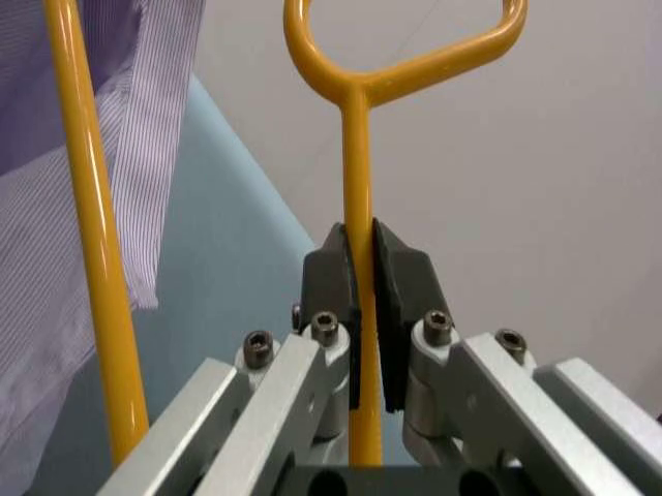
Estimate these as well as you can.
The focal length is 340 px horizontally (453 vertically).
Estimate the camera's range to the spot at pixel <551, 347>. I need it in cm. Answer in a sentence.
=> In camera coordinates, the spot at pixel <551, 347> has a depth of 64.9 centimeters.
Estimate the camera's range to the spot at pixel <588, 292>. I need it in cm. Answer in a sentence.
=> In camera coordinates, the spot at pixel <588, 292> has a depth of 64.8 centimeters.
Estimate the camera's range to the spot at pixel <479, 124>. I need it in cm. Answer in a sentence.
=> In camera coordinates, the spot at pixel <479, 124> has a depth of 70.5 centimeters.
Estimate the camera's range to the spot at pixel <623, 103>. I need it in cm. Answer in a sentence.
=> In camera coordinates, the spot at pixel <623, 103> has a depth of 66.0 centimeters.
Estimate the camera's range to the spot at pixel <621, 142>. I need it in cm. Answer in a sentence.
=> In camera coordinates, the spot at pixel <621, 142> has a depth of 66.0 centimeters.
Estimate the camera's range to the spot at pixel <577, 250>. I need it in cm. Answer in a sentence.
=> In camera coordinates, the spot at pixel <577, 250> has a depth of 65.7 centimeters.
